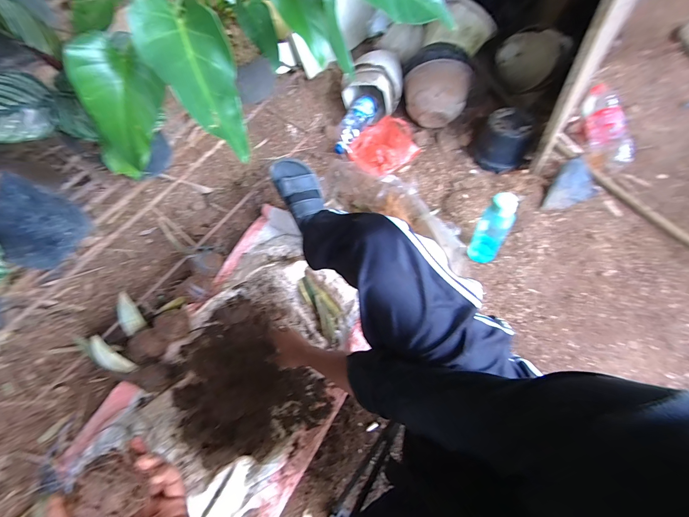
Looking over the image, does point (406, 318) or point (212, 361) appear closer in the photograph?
point (406, 318)

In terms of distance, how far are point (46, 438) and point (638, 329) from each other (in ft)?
4.84

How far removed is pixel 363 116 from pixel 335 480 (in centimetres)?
103.5

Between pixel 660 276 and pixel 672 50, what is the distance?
0.84 m

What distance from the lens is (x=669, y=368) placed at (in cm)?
65.5

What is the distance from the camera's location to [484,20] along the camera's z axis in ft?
2.85

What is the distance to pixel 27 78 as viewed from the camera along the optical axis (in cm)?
48.4

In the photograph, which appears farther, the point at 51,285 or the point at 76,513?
the point at 51,285

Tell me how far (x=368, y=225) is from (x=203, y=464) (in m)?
0.69

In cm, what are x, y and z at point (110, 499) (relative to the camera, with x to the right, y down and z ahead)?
(-19.1, 19.7, 23.8)

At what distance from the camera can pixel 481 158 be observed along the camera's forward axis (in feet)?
2.99

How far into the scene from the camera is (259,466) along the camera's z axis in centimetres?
65.4

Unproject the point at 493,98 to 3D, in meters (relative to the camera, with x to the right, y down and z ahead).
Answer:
(0.529, -0.570, 1.036)

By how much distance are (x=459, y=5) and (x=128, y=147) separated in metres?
0.98

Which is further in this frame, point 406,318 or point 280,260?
point 280,260

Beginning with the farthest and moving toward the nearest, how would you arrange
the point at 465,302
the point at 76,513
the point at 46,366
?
the point at 46,366, the point at 465,302, the point at 76,513

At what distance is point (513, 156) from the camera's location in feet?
2.80

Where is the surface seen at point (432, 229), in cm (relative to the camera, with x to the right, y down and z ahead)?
(23.7, -7.9, 78.3)

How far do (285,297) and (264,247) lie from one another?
0.18 meters

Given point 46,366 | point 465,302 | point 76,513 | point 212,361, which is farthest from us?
point 46,366

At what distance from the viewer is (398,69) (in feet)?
3.25

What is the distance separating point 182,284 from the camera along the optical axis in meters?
0.80

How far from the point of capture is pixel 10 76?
0.47 meters
